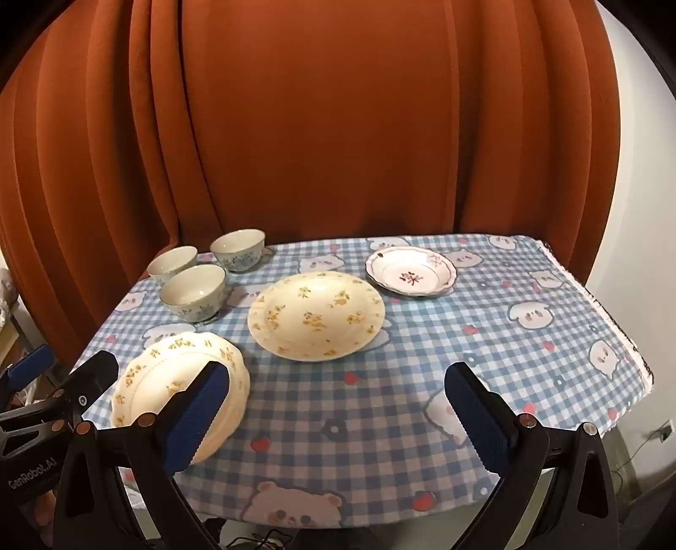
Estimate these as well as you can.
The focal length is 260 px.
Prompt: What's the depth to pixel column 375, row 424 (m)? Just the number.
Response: 0.268

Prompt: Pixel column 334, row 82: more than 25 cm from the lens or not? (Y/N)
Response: Y

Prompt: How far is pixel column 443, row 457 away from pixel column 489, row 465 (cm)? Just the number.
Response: 21.3

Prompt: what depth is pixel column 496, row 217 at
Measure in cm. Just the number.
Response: 63.1

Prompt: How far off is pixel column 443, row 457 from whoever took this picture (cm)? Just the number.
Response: 22.3

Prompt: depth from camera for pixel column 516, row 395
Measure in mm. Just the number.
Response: 269

